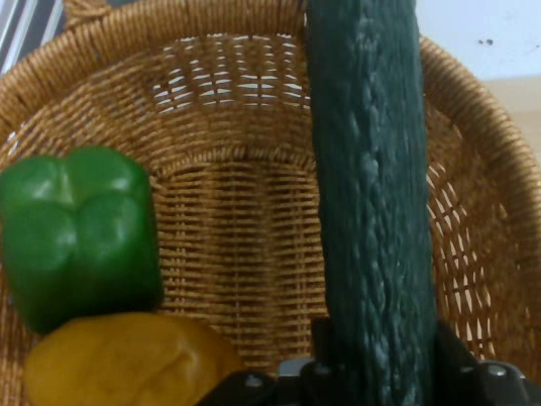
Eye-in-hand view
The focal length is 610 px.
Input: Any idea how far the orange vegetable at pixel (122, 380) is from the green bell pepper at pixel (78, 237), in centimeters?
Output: It's about 5.6 centimeters.
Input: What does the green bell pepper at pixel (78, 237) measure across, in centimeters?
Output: Around 6.0 centimeters across.
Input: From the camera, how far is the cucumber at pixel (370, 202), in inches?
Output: About 5.7 inches from the camera.
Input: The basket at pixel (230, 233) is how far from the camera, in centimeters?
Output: It's about 30.5 centimeters away.
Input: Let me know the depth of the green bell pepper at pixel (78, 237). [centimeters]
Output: It's roughly 23.2 centimeters from the lens.
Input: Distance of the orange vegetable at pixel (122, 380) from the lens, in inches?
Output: Approximately 9.1 inches.
